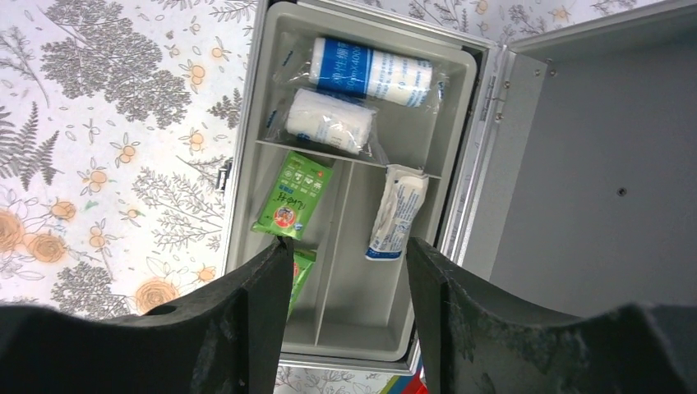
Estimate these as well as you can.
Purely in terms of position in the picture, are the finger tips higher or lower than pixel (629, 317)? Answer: higher
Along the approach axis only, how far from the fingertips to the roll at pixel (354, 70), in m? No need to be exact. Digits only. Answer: 0.14
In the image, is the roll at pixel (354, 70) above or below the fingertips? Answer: above
